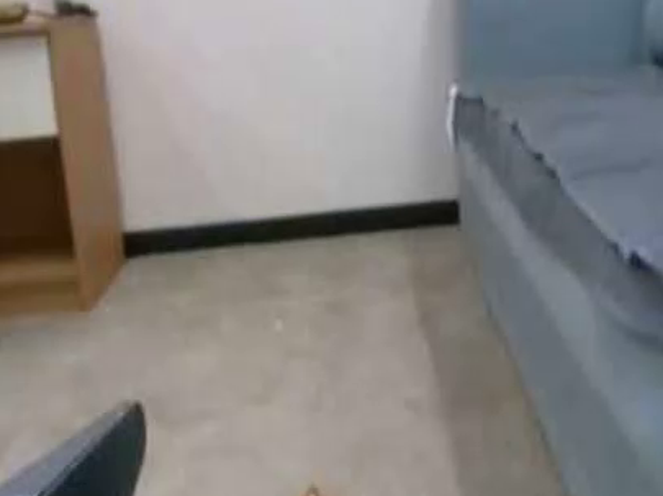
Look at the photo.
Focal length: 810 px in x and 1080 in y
(1) What's the depth to pixel (356, 396)?
Solution: approximately 1.22 metres
(2) Can you tell how far pixel (2, 54) is from the camera?
Solution: approximately 1.59 metres
(3) Please tell me the depth of pixel (323, 288) as seen from the camera.
Solution: approximately 1.67 metres
